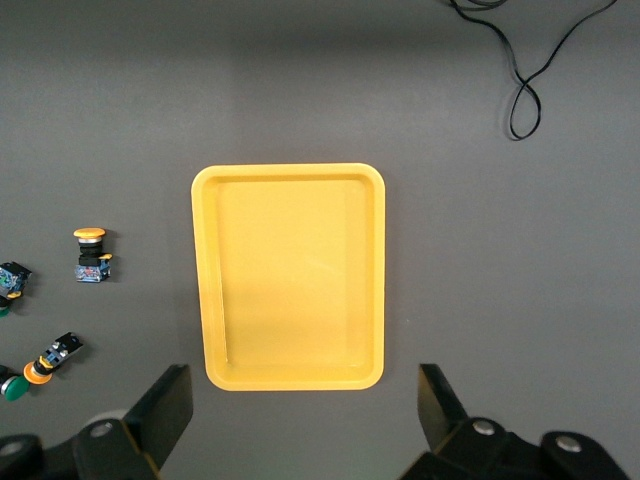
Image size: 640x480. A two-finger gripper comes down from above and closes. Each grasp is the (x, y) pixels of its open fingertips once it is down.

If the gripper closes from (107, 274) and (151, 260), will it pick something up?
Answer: No

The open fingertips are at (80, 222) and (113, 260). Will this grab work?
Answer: No

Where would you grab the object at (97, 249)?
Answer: [[73, 260], [117, 248]]

